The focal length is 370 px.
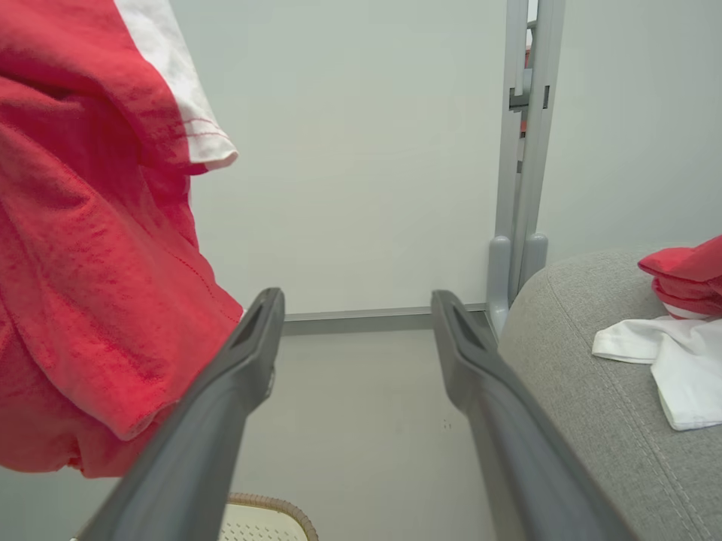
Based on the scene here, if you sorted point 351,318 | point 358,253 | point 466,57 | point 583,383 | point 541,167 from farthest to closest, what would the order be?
point 351,318
point 358,253
point 541,167
point 466,57
point 583,383

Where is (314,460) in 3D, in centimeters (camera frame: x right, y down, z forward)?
(-7.3, 30.8, 58.8)

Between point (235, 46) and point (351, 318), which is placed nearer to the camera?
point (235, 46)

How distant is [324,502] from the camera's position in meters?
0.530

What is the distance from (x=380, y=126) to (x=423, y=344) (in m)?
0.452

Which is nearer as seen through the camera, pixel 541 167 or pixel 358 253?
pixel 541 167

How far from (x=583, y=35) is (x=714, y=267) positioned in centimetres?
45.6

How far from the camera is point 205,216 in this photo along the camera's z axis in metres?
0.712

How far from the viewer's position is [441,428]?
618mm

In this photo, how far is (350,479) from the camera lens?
1.824ft

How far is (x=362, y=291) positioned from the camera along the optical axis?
0.780m

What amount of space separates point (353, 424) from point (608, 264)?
458mm

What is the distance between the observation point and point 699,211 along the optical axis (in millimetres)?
640

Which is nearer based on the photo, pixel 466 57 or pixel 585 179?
pixel 466 57

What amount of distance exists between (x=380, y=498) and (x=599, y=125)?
0.661 metres

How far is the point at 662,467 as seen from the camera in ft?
0.732

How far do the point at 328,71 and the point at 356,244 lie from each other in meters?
0.307

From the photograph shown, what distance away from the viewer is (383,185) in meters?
0.664

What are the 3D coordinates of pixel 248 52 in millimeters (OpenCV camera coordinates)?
(-176, -344, 568)

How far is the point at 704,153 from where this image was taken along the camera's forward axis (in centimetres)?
59.3

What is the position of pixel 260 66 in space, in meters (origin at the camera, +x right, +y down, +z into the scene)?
(-0.159, -0.327, 0.577)

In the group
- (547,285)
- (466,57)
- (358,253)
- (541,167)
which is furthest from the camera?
(358,253)

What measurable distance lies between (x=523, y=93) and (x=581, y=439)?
513 mm
